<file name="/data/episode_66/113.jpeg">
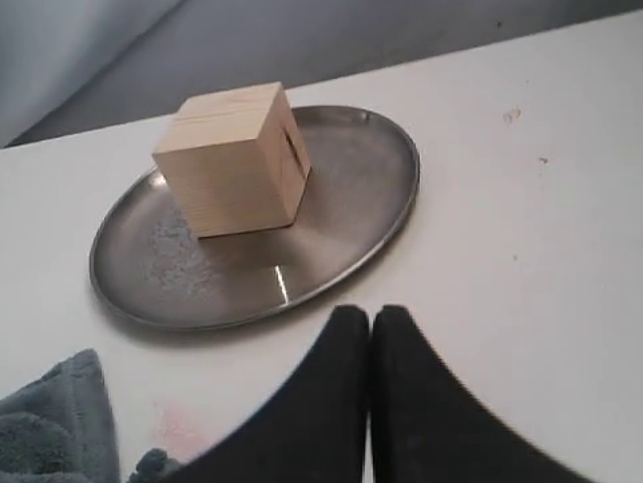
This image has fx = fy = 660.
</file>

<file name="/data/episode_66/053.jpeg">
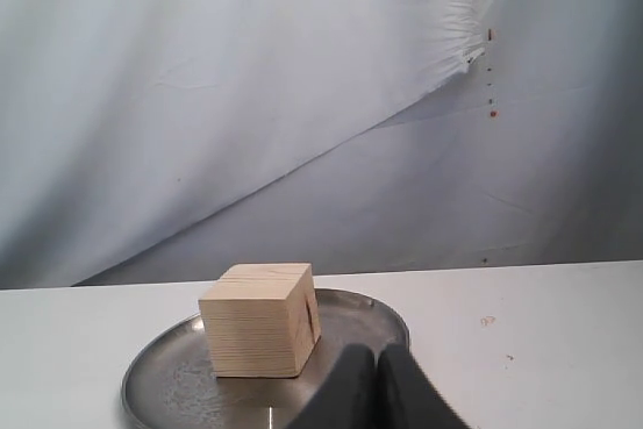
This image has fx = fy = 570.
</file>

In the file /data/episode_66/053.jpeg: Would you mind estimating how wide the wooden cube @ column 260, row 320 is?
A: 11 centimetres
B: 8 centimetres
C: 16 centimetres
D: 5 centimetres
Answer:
A
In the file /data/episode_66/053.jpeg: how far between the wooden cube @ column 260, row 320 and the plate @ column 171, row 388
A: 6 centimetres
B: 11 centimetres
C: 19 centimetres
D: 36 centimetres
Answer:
B
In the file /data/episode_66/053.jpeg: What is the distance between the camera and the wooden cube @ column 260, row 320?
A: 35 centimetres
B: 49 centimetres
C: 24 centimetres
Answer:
B
